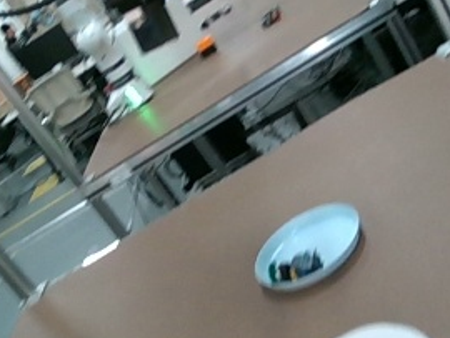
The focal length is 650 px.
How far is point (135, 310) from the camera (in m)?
1.211
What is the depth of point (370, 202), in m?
1.055
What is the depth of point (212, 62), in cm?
268.0
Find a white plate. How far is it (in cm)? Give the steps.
Location: (325, 228)
Endpoints: (261, 284), (357, 212)
Size in pixels = sqrt((357 - 261)^2 + (284 - 212)^2) = 120 px
Actual size: about 18.9 cm
Distance from the camera = focal length * actual size / size in pixels = 650 * 18.9 / 120 = 102.4 cm
